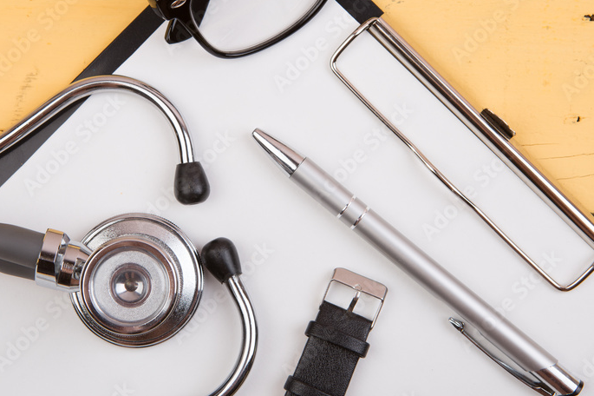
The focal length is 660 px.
The stethoscope chest piece @ (138,280) and the silver pen @ (432,278): distance in cm?
=> 9.7
If I drew a straight line from the metal clipboard clip @ (486,135) to the surface at (128,132), how long would it be in cm?
=> 12.4
So is the silver pen further from the camera than 53 cm, would you say?
=> No.
How far is the surface at (231,367) from where the picture was taken in cm?
=> 22.8
